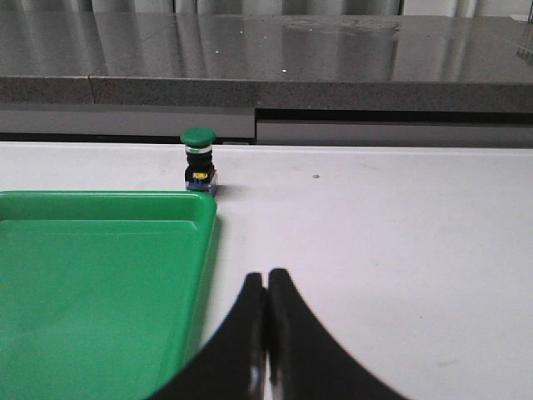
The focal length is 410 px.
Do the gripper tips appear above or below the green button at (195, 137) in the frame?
The gripper tips appear below the green button at (195, 137) in the frame.

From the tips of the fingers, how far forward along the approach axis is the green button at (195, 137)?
Close to 334mm.

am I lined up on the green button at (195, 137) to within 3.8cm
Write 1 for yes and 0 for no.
0

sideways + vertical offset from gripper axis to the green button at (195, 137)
Shift 79mm left and 30mm down.

